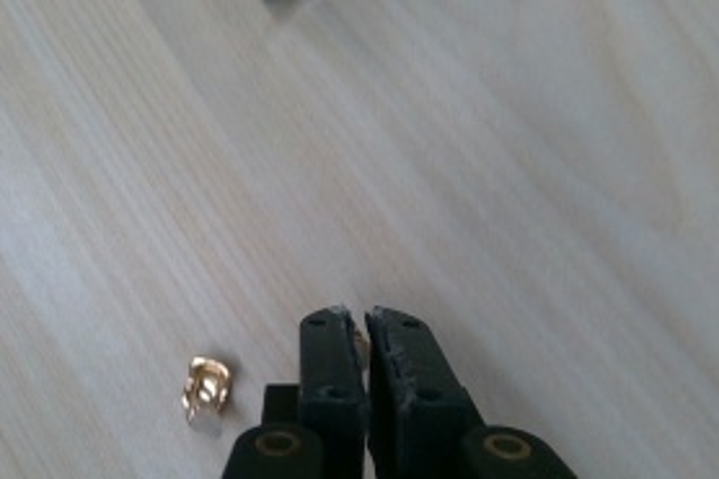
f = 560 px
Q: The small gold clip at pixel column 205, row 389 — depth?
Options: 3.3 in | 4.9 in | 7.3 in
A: 4.9 in
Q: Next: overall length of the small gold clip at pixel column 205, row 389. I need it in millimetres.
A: 16 mm
